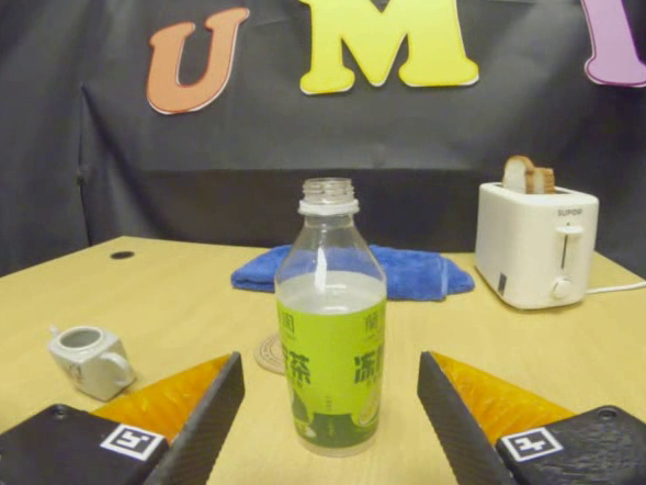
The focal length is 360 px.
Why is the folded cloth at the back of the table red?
The cloth is blue, not red.

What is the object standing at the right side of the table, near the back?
It is a white toaster with bread in it.

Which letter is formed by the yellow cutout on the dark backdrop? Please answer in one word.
M

How far apart, point to point, are the bottle at (331, 316) and the teapot at (91, 357)?
7.7 in or so.

Is the point at (325, 40) nearer the camera than the bottle at (331, 316), or is it the reverse?
The bottle at (331, 316), by the look of it.

Find the distance between the teapot at (91, 357) and the camera.
Roughly 8.6 in from the viewpoint.

